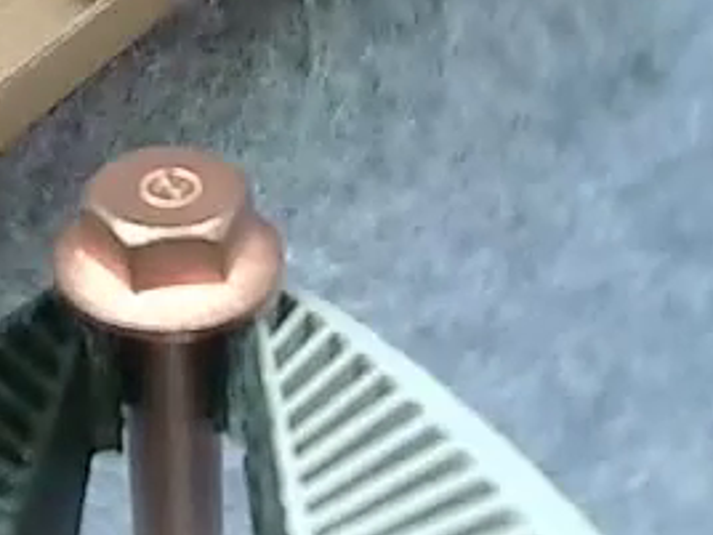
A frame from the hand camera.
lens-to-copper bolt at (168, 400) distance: 11.8 centimeters
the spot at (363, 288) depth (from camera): 22.7 centimeters
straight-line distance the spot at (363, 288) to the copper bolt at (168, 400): 11.1 centimeters
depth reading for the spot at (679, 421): 23.1 centimeters
